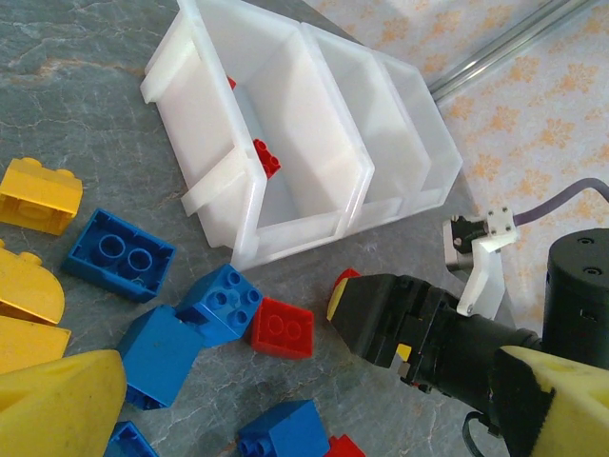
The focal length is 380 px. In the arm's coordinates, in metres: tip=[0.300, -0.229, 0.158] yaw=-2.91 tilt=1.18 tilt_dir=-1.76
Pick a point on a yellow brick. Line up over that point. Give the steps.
Yellow brick: pixel (41, 197)
Where the gripper would land: (103, 412)
Gap right in the image ≈ -0.061 m
Gap up in the image ≈ 0.084 m
Image right, in the arm's axes = (cos(yaw), sin(yaw)) = (cos(-2.91), sin(-2.91)) = (-0.973, -0.230)
Image up, in the arm's axes = (-sin(yaw), cos(yaw)) = (0.230, -0.973)
Move = gap right × image right + gap up × image up = -0.061 × (-0.973, -0.230) + 0.084 × (0.230, -0.973) = (0.079, -0.068) m
Goal = tip + move = (0.300, -0.229) + (0.079, -0.068) = (0.379, -0.297) m
Length of the move = √(0.079² + (-0.068)²) = 0.104 m
Lined up before moving (within 0.02 m)? 0.104 ≥ 0.02, so no
